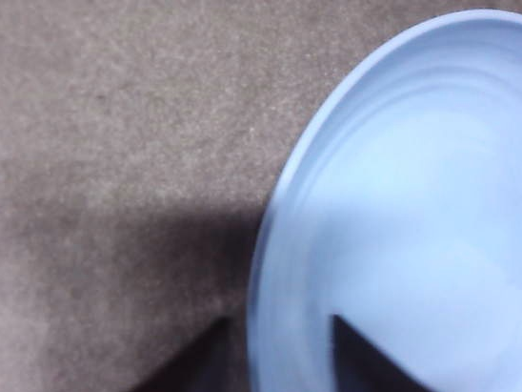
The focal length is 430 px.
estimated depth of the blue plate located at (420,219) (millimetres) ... 164
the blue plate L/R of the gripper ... right
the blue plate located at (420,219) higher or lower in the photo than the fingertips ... higher
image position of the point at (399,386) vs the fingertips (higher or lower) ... lower
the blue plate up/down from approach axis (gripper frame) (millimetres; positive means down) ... -15
